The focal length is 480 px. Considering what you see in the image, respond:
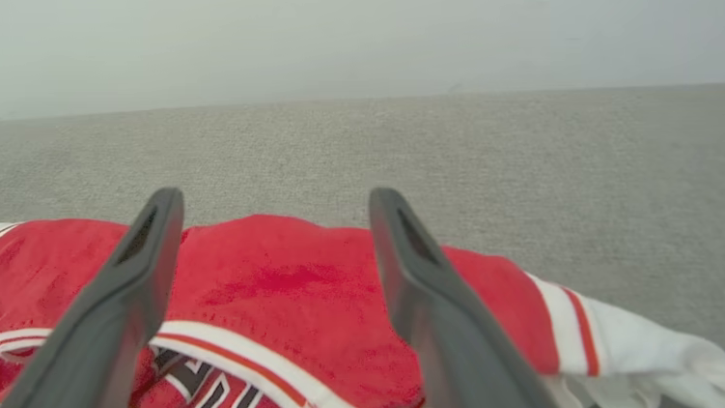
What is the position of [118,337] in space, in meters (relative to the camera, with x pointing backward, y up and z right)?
(-0.069, -0.021, -0.038)

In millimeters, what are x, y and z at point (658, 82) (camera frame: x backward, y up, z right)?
(-595, 141, 337)

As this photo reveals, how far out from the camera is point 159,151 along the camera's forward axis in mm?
369

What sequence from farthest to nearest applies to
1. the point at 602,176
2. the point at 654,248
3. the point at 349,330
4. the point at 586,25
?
the point at 586,25
the point at 602,176
the point at 654,248
the point at 349,330

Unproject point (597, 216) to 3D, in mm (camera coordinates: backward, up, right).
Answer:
(-285, -6, 126)

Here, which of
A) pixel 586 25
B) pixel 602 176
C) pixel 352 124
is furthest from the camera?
pixel 586 25

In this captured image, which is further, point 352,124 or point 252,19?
point 252,19

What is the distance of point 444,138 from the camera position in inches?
14.12

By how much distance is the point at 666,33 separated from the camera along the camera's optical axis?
56.1 cm

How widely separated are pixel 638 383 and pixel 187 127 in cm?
36.0

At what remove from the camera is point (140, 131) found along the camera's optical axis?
408mm

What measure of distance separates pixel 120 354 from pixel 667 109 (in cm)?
41.6

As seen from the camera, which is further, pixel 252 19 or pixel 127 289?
pixel 252 19

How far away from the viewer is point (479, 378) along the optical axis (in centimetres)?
7.2

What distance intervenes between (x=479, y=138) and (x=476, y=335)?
0.963 feet

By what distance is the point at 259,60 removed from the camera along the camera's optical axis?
60.5 centimetres

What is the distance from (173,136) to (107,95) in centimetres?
35.9

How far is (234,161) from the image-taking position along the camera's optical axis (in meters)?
0.35

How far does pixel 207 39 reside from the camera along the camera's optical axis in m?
0.59

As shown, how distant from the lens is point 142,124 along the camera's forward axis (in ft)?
1.40

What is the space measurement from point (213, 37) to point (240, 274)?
1.567 feet

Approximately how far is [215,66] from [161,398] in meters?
0.52

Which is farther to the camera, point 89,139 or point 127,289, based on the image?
point 89,139
